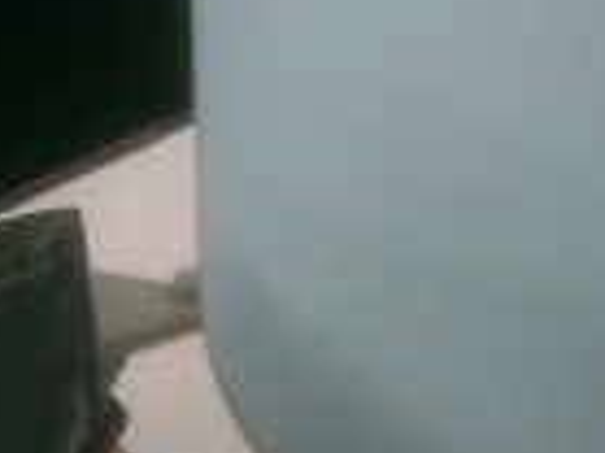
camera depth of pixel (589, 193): 9 centimetres
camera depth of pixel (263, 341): 11 centimetres
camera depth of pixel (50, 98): 93 centimetres
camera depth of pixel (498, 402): 10 centimetres
